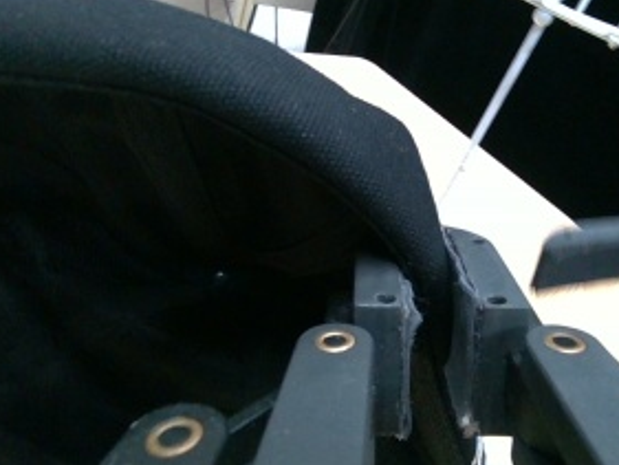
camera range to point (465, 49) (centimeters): 120
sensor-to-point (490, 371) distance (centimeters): 8
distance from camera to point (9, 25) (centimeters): 8
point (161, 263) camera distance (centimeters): 19
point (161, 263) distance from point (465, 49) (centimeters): 121
